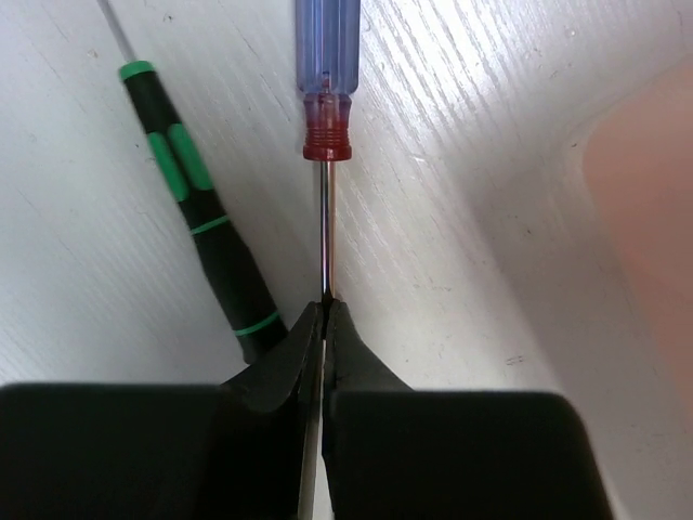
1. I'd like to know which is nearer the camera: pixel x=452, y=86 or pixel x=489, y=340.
pixel x=452, y=86
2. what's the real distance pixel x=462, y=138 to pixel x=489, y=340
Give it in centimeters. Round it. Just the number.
7
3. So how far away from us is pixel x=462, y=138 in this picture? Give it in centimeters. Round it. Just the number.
13
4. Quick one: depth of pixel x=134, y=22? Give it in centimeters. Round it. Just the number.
12
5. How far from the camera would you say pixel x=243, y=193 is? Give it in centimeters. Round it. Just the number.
14
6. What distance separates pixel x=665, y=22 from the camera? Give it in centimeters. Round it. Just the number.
12
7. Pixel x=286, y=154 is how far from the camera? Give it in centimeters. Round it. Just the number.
13
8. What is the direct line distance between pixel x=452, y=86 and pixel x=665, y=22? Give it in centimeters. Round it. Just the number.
6
